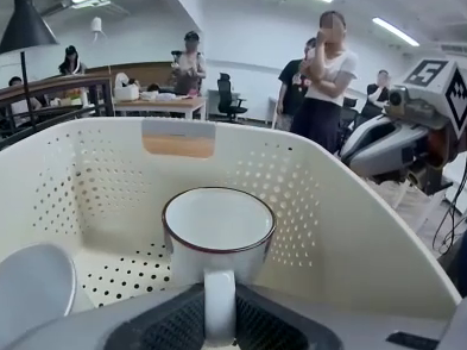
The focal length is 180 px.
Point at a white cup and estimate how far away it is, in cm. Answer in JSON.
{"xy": [219, 226], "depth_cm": 11.0}
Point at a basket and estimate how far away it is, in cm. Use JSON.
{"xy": [378, 238], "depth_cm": 6.9}
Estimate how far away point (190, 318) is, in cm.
8.5
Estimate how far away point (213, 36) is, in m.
3.328
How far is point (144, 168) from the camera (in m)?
0.172
